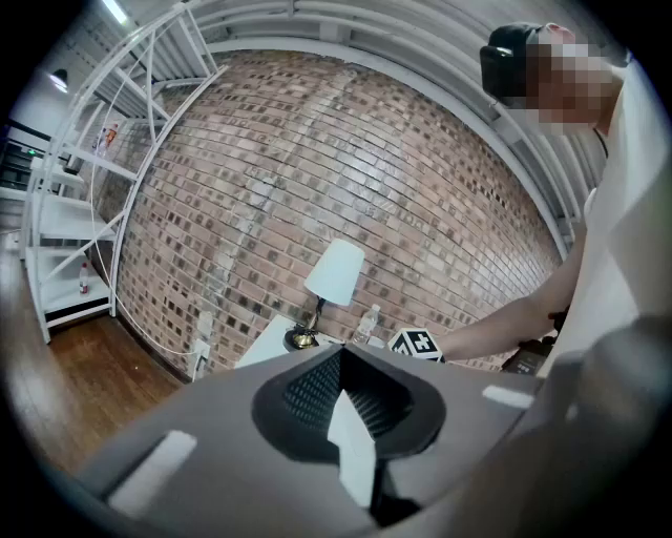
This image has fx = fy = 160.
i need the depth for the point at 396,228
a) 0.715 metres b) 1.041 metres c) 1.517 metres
a
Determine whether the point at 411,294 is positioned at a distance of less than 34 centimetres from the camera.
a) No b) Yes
a
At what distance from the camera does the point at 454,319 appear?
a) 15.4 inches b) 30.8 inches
b
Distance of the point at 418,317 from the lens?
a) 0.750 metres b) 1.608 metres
a
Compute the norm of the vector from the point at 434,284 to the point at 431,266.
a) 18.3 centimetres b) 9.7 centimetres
b
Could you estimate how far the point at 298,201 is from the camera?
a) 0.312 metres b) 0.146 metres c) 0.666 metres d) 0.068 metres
c
